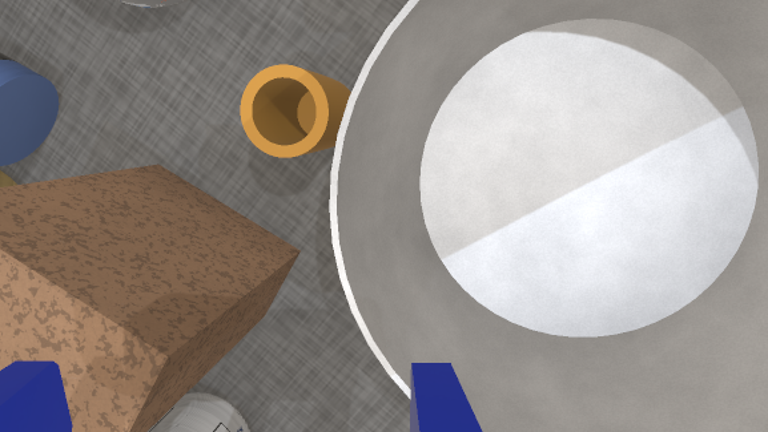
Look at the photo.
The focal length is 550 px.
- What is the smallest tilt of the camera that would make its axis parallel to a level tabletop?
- 77 degrees
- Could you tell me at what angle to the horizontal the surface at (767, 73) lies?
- 68 degrees
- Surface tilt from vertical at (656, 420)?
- 14 degrees
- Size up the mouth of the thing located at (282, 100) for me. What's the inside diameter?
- 0.024 m
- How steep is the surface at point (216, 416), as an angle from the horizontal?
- 90 degrees
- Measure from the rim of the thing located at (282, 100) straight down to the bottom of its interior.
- 0.054 m
